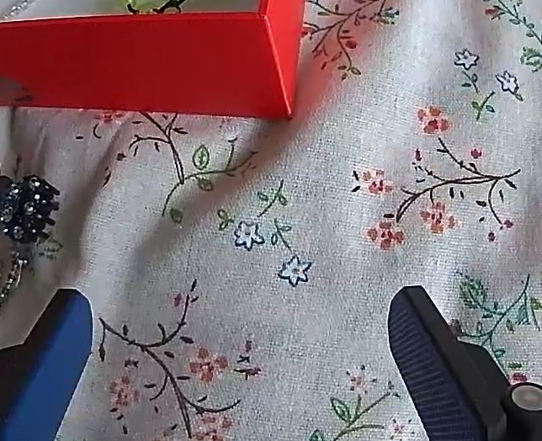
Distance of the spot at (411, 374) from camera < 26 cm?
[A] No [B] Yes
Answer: [B]
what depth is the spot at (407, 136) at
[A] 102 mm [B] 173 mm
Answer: [B]
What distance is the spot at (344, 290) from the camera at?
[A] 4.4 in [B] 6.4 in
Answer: [B]
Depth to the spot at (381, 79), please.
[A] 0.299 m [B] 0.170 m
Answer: [B]
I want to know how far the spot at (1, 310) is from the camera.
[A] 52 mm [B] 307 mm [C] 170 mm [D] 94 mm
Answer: [C]
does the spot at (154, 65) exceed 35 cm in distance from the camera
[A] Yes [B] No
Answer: [B]
